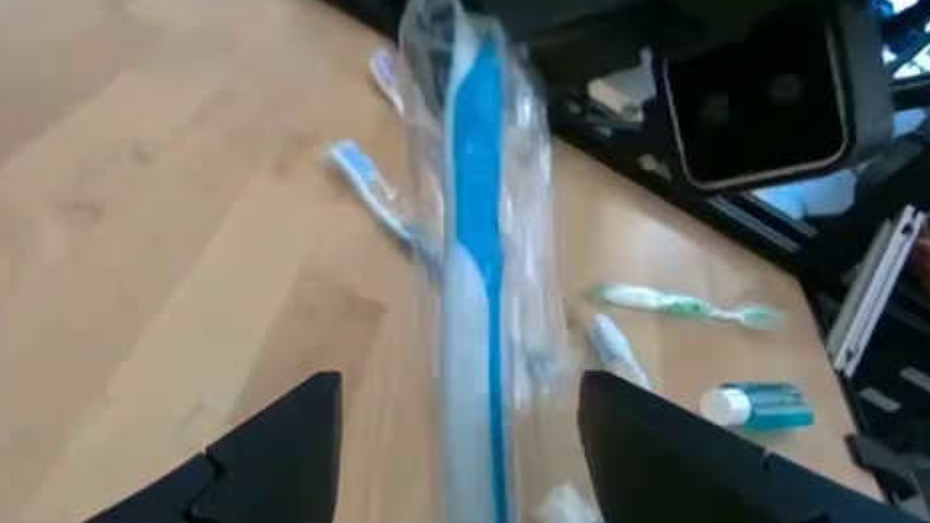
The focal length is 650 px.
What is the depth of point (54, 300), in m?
0.258
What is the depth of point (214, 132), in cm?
36.4
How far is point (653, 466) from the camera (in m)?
0.081
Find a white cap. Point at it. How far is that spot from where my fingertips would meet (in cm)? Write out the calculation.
Where the fingertips would meet: pixel (458, 393), depth ≈ 11.0 cm
White cap: pixel (723, 402), depth ≈ 39.7 cm
Ahead = object depth - fingertip depth = 39.7 - 11.0 = 28.7 cm
Right of the fingertips ≈ 19.1 cm
Down from the fingertips ≈ 5.7 cm
Straight-line distance = √(ahead² + right² + down²) = √(28.7² + 19.1² + 5.7²) = 34.9 cm
